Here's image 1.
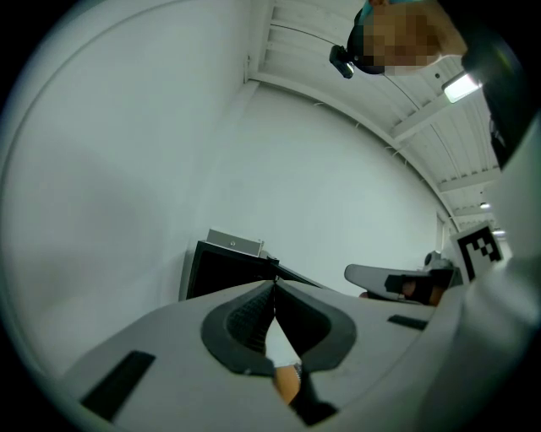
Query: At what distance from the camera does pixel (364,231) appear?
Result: 111 centimetres
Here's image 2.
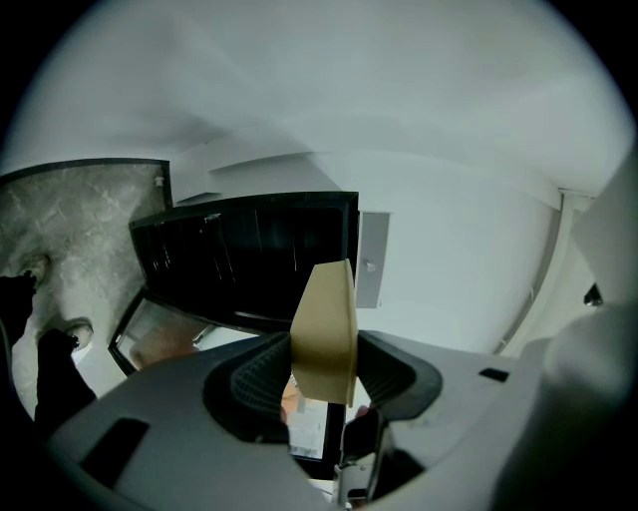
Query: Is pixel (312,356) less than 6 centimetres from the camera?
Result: No
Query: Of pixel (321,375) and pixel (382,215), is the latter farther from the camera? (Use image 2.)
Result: Yes
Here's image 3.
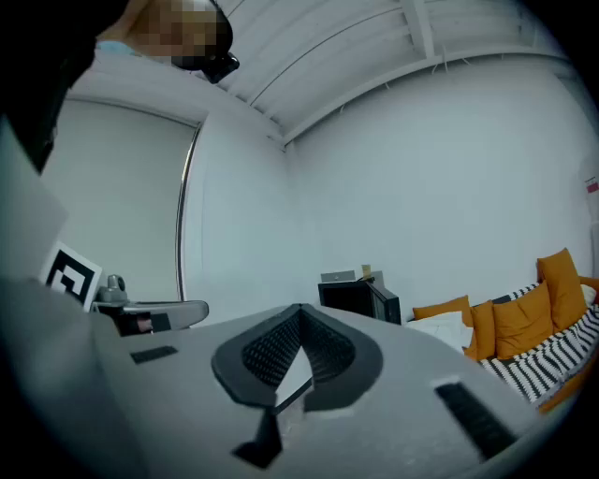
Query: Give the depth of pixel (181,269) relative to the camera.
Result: 74 centimetres
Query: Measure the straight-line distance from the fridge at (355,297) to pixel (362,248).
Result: 45 centimetres
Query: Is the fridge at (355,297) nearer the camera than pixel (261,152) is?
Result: Yes
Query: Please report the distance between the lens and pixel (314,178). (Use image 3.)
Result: 149 centimetres
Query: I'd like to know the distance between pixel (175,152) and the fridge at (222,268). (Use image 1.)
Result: 72 centimetres
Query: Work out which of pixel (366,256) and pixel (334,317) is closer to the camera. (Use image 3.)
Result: Pixel (334,317)
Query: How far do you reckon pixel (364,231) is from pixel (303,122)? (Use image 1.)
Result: 130 centimetres
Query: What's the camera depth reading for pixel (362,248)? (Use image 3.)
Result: 112 centimetres
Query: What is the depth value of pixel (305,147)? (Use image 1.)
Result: 112 centimetres
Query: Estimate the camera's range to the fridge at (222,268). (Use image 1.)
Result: 58 centimetres
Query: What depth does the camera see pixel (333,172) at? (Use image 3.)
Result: 135 centimetres
